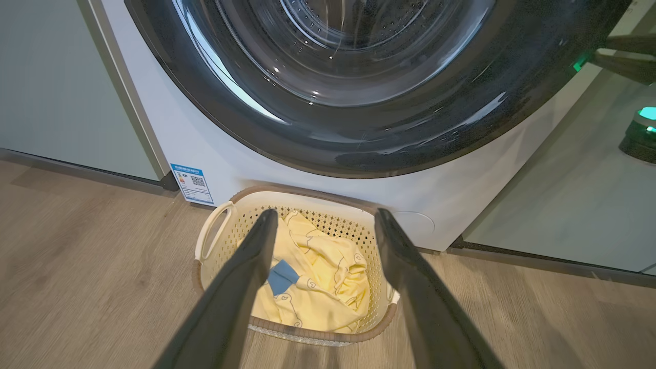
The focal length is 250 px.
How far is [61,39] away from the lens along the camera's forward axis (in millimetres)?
333

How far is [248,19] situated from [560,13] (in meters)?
0.314

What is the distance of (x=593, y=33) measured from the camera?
19.4cm

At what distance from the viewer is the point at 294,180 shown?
0.461 m

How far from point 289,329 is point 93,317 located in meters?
0.392

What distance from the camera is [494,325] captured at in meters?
0.475

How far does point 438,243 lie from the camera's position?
1.725 ft

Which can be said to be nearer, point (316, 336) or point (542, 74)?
point (542, 74)

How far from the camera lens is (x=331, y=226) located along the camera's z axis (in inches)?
19.73

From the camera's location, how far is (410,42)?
0.950ft

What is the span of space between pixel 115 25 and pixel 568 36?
1.637 feet

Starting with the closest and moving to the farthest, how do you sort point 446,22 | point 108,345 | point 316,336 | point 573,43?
point 573,43 → point 446,22 → point 316,336 → point 108,345

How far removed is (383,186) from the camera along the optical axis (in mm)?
431

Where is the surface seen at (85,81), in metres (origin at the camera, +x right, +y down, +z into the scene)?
(-0.379, -0.157, 0.378)

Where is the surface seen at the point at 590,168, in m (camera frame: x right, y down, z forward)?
(0.375, -0.016, 0.338)

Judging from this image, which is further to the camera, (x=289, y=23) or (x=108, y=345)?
(x=108, y=345)

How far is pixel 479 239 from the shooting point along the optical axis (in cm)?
49.2

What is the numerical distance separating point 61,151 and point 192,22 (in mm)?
504

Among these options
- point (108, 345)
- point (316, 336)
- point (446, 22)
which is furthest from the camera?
point (108, 345)

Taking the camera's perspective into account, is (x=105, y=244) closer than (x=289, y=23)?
No

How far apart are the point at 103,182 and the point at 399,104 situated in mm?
759

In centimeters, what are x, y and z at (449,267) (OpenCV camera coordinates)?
(27.3, 19.5, 55.2)

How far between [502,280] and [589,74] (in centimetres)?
45.7
